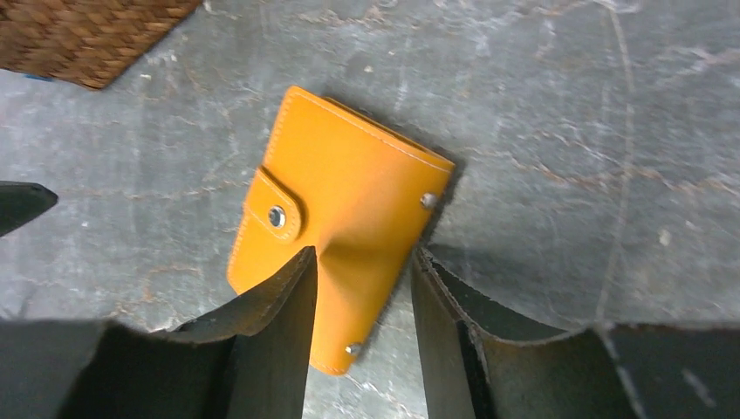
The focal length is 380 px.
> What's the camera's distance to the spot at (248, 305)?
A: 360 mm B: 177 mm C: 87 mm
C: 87 mm
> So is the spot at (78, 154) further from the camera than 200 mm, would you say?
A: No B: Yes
B: Yes
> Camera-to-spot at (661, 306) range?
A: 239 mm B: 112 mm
B: 112 mm
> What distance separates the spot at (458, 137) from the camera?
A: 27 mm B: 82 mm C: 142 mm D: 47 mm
C: 142 mm
